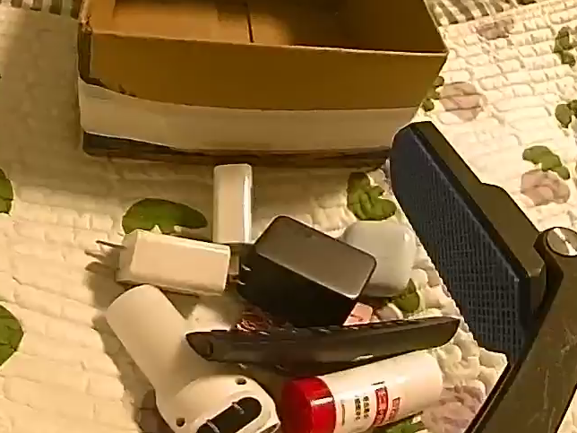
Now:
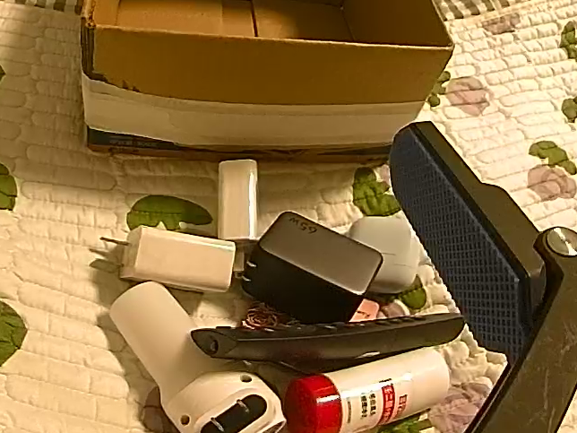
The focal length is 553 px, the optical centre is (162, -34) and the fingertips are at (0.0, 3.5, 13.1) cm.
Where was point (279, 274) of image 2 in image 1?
[273, 278]
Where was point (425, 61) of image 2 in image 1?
[418, 67]
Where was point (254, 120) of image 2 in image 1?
[250, 125]
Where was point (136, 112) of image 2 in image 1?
[133, 116]
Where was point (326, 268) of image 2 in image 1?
[320, 272]
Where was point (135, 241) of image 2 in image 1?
[131, 245]
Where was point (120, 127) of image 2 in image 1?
[117, 132]
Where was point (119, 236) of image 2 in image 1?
[115, 239]
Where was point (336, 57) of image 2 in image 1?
[330, 63]
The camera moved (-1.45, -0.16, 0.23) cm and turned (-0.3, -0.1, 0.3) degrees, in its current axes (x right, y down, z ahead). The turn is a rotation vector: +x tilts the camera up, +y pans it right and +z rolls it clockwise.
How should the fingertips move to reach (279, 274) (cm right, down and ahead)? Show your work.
In image 1: (273, 278)
Lens distortion: too large to triangulate
Depth ≈ 25.6 cm
Right of the camera ≈ 6.2 cm
Down from the camera ≈ 16.4 cm
From the fingertips = (right, down, depth) - fingertips = (6.2, 16.4, 25.6) - (0.0, 3.5, 13.1) = (6.2, 12.9, 12.5) cm
Between the fingers? no
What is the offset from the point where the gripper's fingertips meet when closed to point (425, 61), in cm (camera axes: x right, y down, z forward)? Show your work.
In image 1: (418, 67)
Lens distortion: too large to triangulate
Depth ≈ 29.6 cm
Right of the camera ≈ 15.5 cm
Down from the camera ≈ 5.6 cm
From the fingertips = (right, down, depth) - fingertips = (15.5, 5.6, 29.6) - (0.0, 3.5, 13.1) = (15.5, 2.1, 16.5) cm
Between the fingers? no
